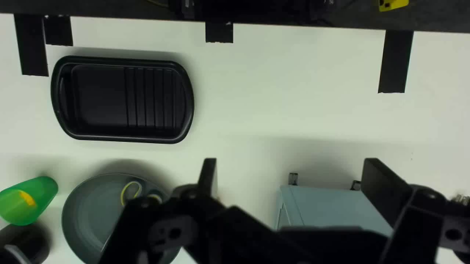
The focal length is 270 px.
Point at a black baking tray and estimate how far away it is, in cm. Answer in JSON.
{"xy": [123, 98], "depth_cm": 51.2}
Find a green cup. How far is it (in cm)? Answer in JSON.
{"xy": [26, 198], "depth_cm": 48.9}
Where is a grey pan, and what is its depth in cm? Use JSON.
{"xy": [92, 211], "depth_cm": 57.5}
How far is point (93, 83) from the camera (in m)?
0.505
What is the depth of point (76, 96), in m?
0.512
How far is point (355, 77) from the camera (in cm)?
49.8
